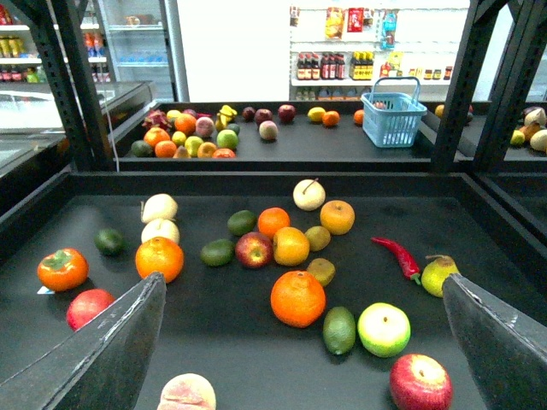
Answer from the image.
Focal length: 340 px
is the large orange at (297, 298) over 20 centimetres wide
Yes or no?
No
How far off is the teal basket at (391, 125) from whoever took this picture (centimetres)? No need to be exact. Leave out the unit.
139
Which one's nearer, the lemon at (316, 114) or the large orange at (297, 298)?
large orange
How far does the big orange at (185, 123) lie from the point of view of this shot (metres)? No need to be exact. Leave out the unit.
1.58
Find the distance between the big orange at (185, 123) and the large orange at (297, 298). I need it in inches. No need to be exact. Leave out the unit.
48
